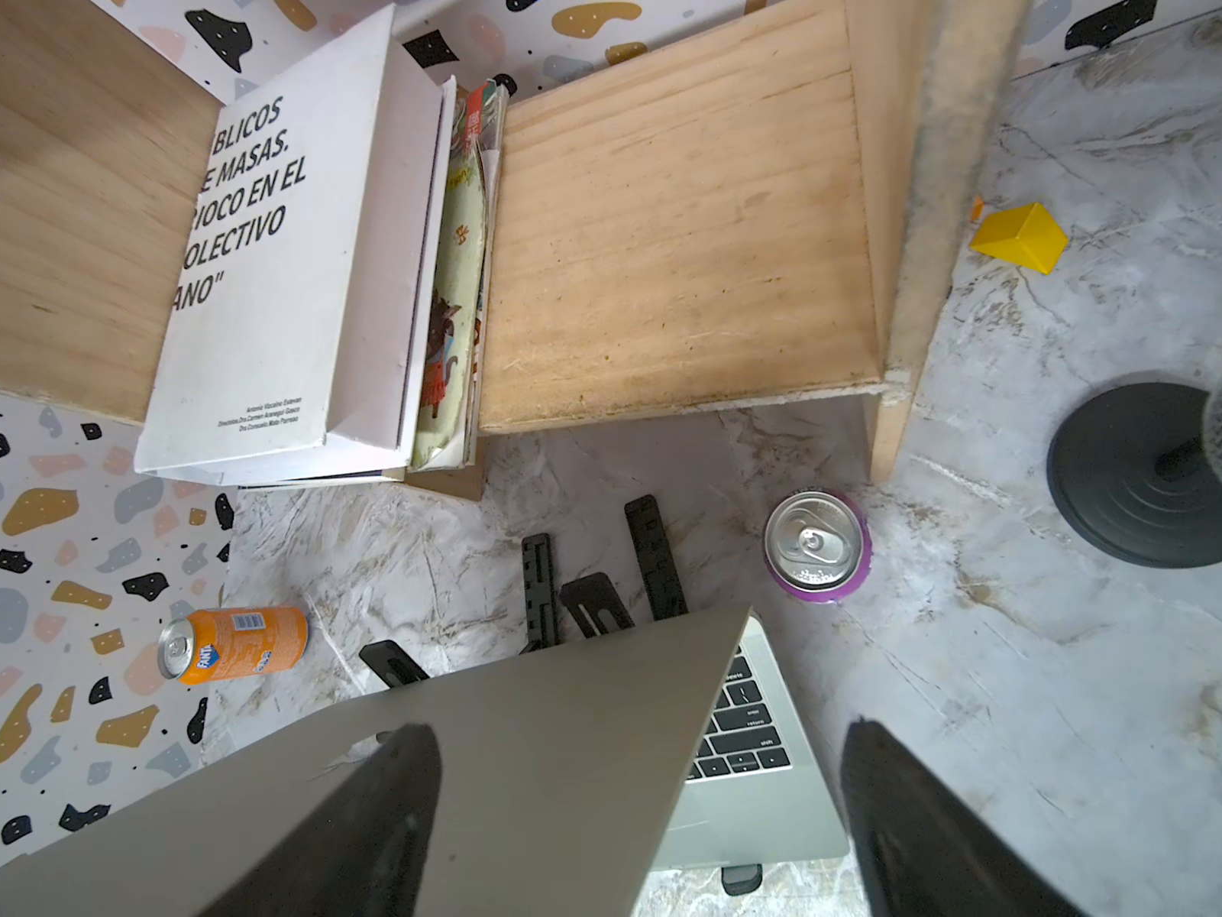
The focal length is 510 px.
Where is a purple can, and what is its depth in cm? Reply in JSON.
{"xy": [815, 539], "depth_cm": 29.6}
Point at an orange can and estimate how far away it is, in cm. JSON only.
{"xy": [219, 644], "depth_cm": 49.8}
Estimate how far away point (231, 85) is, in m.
0.422
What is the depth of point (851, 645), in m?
0.382
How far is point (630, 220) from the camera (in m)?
0.268
